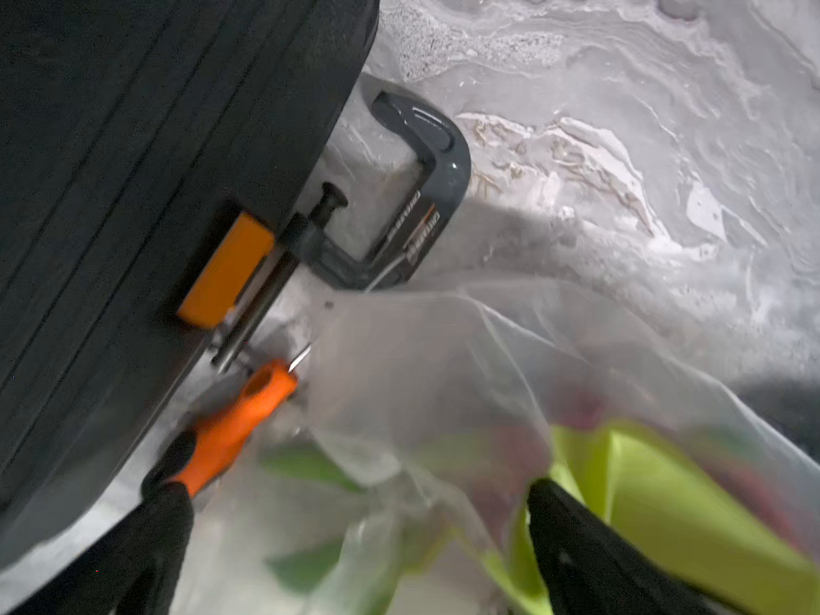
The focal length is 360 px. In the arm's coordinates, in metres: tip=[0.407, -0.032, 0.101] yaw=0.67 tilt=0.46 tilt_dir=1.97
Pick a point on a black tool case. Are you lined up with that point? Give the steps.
Black tool case: at (52, 222)
Where the gripper would land: (342, 405)
Error right in the picture ≈ -0.086 m
Error up in the picture ≈ 0.072 m
Picture right, in the arm's axes = (cos(yaw), sin(yaw)) = (cos(0.67), sin(0.67)) = (0.784, 0.621)
Picture up, in the arm's axes = (-sin(yaw), cos(yaw)) = (-0.621, 0.784)
Move = error right × picture right + error up × picture up = -0.086 × (0.784, 0.621) + 0.072 × (-0.621, 0.784) = (-0.112, 0.003) m
New position = tip + move = (0.407, -0.032) + (-0.112, 0.003) = (0.295, -0.029) m
Distance to move = √((-0.112)² + 0.003²) = 0.112 m
Lined up (within 0.02 m)? 0.112 ≥ 0.02, so no
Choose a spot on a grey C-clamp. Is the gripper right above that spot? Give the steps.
Grey C-clamp: at (436, 183)
Where the gripper would land: (342, 405)
Error right in the picture ≈ 0.044 m
Error up in the picture ≈ 0.103 m
Picture right, in the arm's axes = (cos(yaw), sin(yaw)) = (cos(0.67), sin(0.67)) = (0.784, 0.621)
Picture up, in the arm's axes = (-sin(yaw), cos(yaw)) = (-0.621, 0.784)
Move = error right × picture right + error up × picture up = 0.044 × (0.784, 0.621) + 0.103 × (-0.621, 0.784) = (-0.029, 0.108) m
New position = tip + move = (0.407, -0.032) + (-0.029, 0.108) = (0.378, 0.076) m
Distance to move = √((-0.029)² + 0.108²) = 0.112 m
Lined up (within 0.02 m)? 0.112 ≥ 0.02, so no
